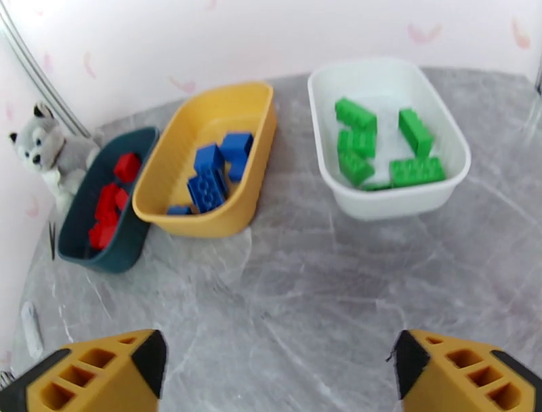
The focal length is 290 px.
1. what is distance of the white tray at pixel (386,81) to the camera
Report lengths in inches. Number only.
15.0
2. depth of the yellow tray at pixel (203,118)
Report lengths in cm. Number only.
45.3
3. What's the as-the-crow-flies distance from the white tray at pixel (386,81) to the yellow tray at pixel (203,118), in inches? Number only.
11.9
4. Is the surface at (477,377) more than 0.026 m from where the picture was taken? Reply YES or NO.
YES
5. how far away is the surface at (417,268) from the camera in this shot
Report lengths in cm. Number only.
25.7
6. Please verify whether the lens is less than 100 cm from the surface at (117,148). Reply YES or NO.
YES
